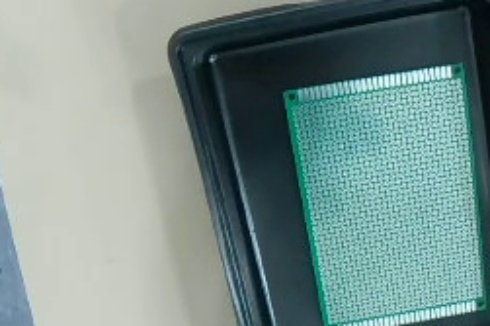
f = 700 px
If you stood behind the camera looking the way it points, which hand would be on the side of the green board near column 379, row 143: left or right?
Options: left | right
right

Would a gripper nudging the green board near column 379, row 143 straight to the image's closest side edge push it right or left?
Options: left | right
right

